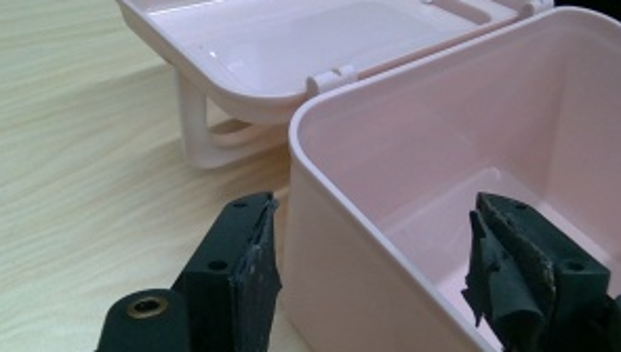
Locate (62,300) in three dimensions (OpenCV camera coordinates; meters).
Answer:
(-0.129, 0.065, 0.240)

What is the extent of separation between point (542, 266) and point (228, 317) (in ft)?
0.175

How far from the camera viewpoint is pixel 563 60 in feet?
0.884

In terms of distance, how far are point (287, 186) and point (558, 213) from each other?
19.3cm

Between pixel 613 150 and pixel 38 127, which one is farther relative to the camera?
pixel 38 127

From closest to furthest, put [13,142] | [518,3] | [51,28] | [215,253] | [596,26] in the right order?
1. [215,253]
2. [596,26]
3. [518,3]
4. [13,142]
5. [51,28]

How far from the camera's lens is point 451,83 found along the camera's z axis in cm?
23.0

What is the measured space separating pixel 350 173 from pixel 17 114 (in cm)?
24.4

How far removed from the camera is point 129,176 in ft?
0.986

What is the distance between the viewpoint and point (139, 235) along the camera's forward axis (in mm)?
272

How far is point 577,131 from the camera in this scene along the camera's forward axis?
28.4 centimetres

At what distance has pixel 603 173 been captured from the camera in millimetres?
279

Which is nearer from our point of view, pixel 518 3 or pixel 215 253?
pixel 215 253

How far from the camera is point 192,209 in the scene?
28.8 cm

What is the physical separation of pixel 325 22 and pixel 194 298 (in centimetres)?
26.1

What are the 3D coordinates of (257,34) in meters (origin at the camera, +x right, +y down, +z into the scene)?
(-0.031, -0.084, 0.283)

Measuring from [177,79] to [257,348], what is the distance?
18.5 centimetres

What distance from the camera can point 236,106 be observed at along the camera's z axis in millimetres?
200

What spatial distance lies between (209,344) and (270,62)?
0.686 feet

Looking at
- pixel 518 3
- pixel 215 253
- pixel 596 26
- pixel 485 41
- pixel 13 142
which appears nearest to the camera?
pixel 215 253

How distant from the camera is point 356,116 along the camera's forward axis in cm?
19.9

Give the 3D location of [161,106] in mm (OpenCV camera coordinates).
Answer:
(-110, -51, 347)

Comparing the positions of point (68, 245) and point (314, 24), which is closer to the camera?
point (68, 245)
